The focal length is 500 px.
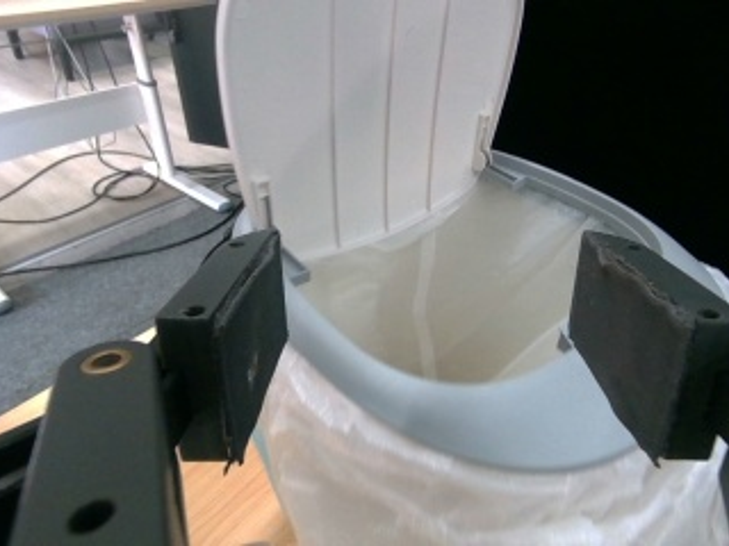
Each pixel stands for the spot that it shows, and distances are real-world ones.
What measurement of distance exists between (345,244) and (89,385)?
0.202 meters

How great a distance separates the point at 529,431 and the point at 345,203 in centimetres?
14.6

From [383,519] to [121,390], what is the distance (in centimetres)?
12.6

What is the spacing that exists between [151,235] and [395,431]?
1771 mm

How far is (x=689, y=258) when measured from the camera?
0.718 feet

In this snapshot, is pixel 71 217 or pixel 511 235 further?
pixel 71 217

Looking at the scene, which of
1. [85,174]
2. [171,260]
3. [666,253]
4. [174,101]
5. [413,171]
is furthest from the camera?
[174,101]

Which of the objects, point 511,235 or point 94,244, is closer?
point 511,235

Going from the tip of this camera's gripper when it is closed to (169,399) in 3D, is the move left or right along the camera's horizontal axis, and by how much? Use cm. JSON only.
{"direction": "left", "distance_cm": 4.6}

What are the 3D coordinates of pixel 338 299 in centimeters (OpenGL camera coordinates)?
(-1.4, -1.4, -27.0)

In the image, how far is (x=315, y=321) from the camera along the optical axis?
17.9 cm

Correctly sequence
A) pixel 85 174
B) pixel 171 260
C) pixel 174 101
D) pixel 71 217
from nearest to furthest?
pixel 171 260 < pixel 71 217 < pixel 85 174 < pixel 174 101

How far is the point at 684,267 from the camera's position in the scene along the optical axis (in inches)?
8.34

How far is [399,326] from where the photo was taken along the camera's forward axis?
30.1cm

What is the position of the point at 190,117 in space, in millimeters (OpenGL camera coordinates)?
(-704, 634, -2056)

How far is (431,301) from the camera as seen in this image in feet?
1.002

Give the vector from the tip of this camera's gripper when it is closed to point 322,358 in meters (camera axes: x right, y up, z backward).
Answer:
(-0.032, -0.027, -0.060)

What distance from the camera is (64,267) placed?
5.244 ft

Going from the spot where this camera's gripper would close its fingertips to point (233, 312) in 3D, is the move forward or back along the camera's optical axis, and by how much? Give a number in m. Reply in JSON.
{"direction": "back", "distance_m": 0.029}

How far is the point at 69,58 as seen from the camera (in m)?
2.208

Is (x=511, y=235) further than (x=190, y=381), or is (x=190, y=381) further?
(x=511, y=235)

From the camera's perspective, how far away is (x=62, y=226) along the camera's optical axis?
1.781 meters

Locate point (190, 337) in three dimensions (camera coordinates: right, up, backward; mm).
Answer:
(-26, -10, -75)

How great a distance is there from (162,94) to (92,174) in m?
0.615

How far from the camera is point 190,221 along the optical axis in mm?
1819

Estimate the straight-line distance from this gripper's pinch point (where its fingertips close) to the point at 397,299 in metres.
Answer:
0.186

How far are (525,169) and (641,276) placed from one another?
0.712 feet
